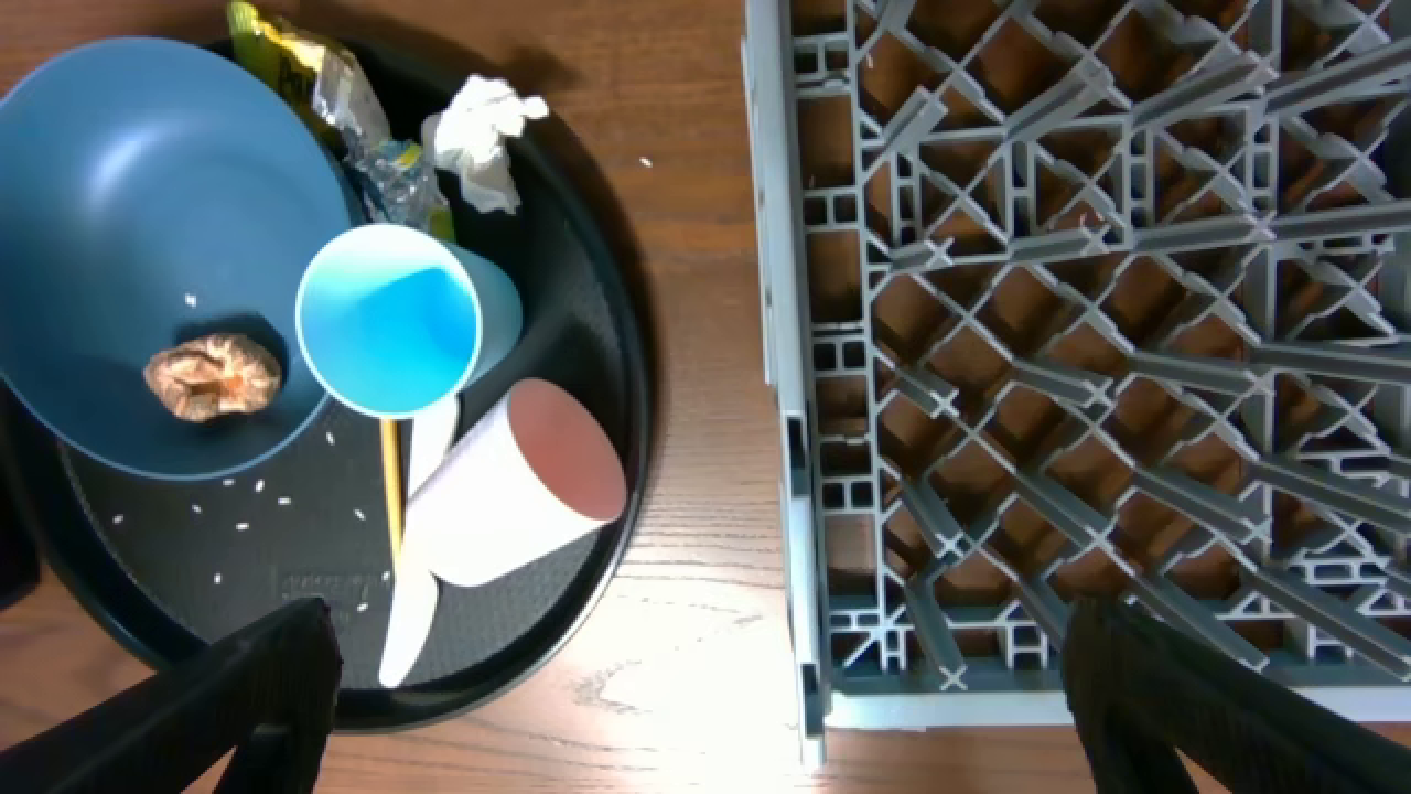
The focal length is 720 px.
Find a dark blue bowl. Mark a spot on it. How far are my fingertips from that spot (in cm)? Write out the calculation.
Where the fingertips would meet: at (697, 656), depth ≈ 9.5 cm
Dark blue bowl: at (173, 206), depth ≈ 36.9 cm
Forward = object depth - fingertip depth = 36.9 - 9.5 = 27.4 cm
Right of the fingertips ≈ -27.4 cm
Down from the fingertips ≈ -13.3 cm
Total distance = √(forward² + right² + down²) = √(27.4² + (-27.4)² + (-13.3)²) = 41.0 cm
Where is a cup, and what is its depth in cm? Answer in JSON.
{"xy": [408, 316], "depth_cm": 34.3}
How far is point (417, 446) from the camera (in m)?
0.374
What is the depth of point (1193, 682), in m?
0.071
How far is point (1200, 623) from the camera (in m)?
0.319
